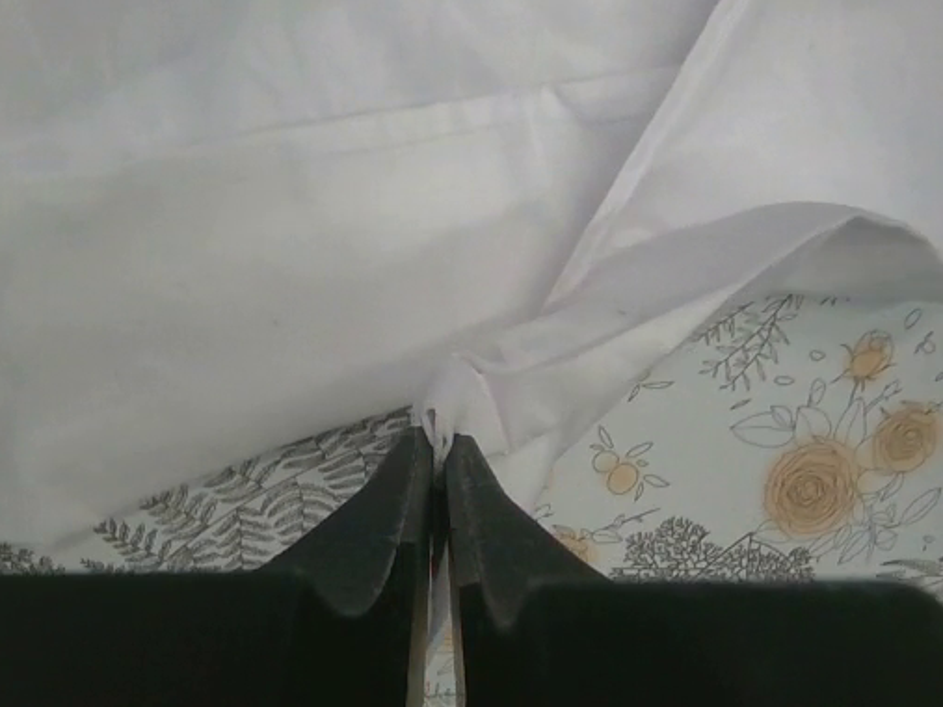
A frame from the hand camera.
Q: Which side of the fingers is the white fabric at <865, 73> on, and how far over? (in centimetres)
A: right 14.6
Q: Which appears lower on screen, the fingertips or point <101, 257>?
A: the fingertips
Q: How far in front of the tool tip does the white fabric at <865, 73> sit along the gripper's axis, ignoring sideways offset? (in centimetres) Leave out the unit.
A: 15.5
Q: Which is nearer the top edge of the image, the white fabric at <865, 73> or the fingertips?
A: the white fabric at <865, 73>
